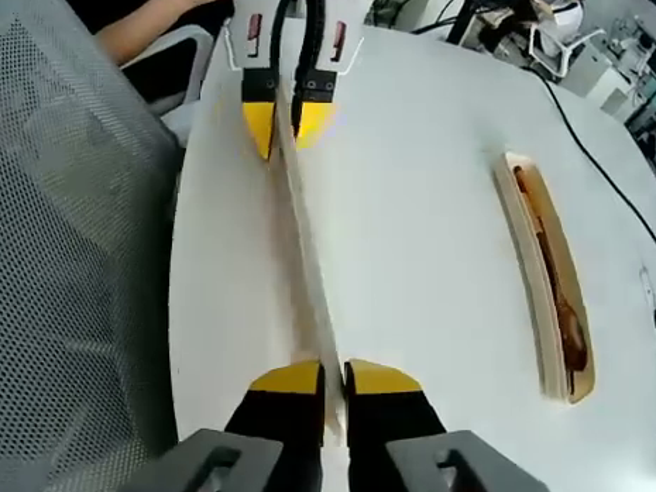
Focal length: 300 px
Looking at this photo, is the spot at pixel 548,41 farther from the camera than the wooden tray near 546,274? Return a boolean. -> true
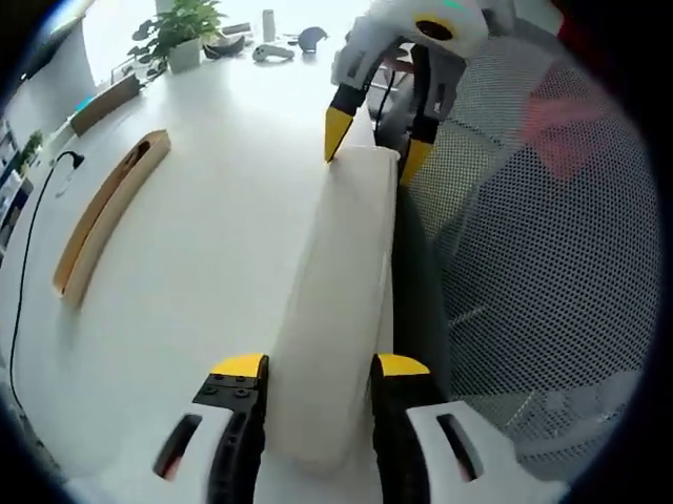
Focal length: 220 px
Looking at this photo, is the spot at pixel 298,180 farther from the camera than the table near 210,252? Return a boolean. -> true
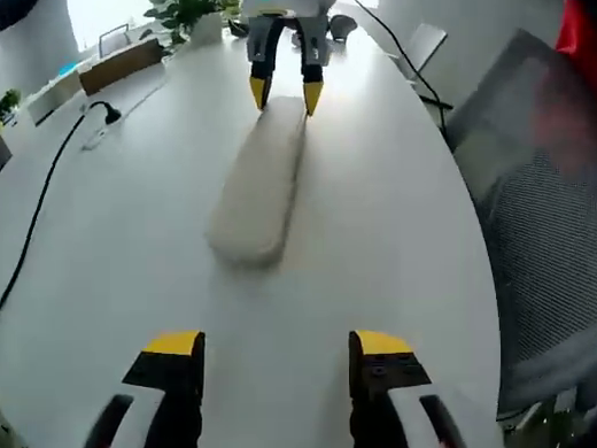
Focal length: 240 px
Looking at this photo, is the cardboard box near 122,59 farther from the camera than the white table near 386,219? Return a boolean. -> true
